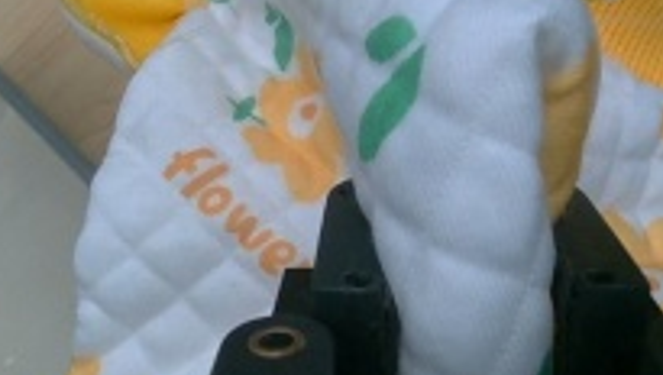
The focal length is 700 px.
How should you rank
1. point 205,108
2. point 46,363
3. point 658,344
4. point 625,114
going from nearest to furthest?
point 658,344, point 625,114, point 205,108, point 46,363

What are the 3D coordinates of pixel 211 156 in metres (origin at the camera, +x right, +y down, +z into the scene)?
(-0.022, -0.006, 0.131)

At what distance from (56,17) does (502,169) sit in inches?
13.75

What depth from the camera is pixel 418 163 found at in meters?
0.08

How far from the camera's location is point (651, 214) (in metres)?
0.12

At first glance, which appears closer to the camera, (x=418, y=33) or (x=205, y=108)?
(x=418, y=33)

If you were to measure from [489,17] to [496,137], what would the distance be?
0.040 ft

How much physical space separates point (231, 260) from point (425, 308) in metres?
0.05

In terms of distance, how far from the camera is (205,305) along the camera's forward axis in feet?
0.40

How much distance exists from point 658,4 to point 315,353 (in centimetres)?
8.4

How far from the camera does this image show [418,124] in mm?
76

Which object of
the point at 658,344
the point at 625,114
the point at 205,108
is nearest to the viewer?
the point at 658,344

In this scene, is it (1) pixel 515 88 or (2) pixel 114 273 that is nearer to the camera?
(1) pixel 515 88

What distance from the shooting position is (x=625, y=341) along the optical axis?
7.6cm

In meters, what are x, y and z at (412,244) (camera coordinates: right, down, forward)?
(0.009, 0.006, 0.078)

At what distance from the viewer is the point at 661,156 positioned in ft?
0.39

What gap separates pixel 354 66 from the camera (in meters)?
0.08

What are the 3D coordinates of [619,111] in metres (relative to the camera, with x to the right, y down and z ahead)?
(0.049, -0.013, 0.116)

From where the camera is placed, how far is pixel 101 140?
1.140 feet

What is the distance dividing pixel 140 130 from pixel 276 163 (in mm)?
27

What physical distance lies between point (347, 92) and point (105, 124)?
28.8 cm

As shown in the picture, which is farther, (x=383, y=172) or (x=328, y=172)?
(x=328, y=172)

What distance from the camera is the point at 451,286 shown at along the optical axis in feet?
0.24
